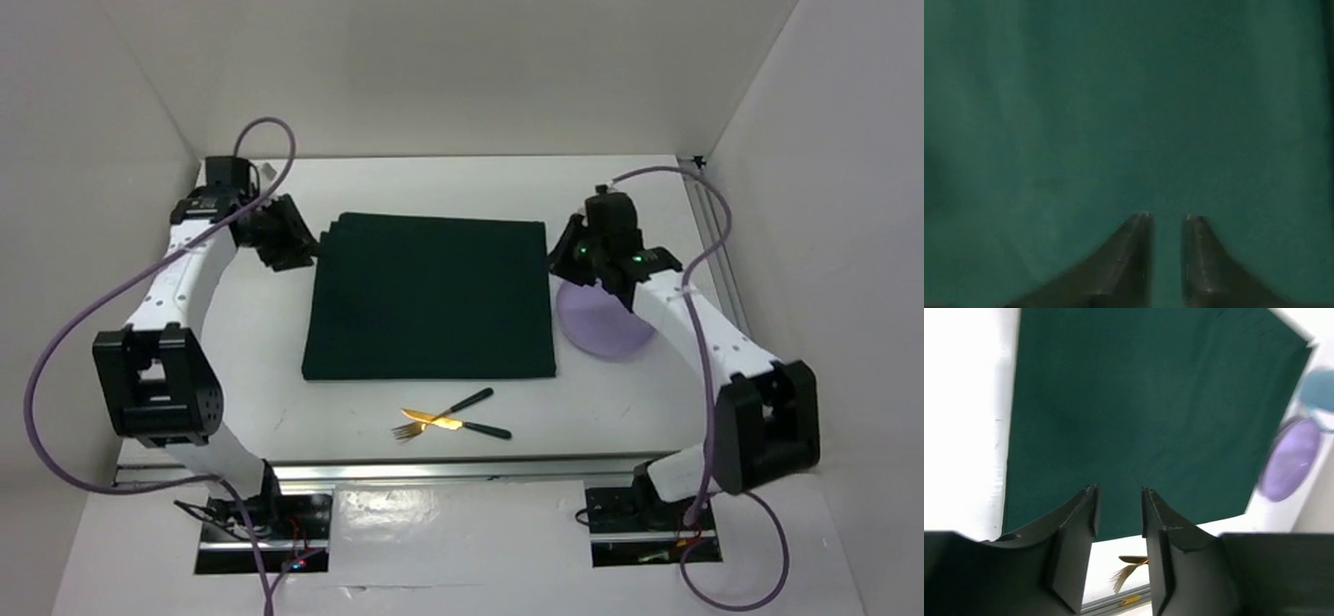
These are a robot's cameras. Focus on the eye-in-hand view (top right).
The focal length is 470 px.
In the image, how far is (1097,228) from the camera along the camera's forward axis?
362 mm

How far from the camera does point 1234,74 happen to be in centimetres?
28.4

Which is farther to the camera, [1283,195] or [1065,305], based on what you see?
[1283,195]

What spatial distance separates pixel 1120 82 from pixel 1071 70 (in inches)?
1.87

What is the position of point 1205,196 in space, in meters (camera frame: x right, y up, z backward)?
(0.050, -0.028, -0.304)

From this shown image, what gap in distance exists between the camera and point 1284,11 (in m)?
0.260

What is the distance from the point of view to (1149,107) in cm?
32.5

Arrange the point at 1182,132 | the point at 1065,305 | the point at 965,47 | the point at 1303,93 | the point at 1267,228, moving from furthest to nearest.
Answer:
1. the point at 965,47
2. the point at 1182,132
3. the point at 1267,228
4. the point at 1303,93
5. the point at 1065,305

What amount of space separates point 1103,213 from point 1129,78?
10.3 centimetres

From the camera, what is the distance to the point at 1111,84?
13.51 inches

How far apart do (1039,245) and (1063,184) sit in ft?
0.203

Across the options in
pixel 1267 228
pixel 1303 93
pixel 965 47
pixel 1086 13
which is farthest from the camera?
pixel 965 47

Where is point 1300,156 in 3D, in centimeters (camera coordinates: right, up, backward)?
(9.9, -0.1, -26.1)

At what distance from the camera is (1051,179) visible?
38.7 cm

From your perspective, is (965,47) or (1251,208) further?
(965,47)

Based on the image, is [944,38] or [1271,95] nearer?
[1271,95]

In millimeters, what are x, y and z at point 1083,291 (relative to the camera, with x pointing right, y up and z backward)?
(-8, -25, -87)

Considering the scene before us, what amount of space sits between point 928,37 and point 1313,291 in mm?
409

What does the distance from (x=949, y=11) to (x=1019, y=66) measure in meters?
0.103

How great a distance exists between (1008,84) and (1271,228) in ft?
0.822

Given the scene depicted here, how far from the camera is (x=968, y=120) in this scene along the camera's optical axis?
0.445 m

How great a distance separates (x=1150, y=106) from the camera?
1.063ft

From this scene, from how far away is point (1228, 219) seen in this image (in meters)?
0.295
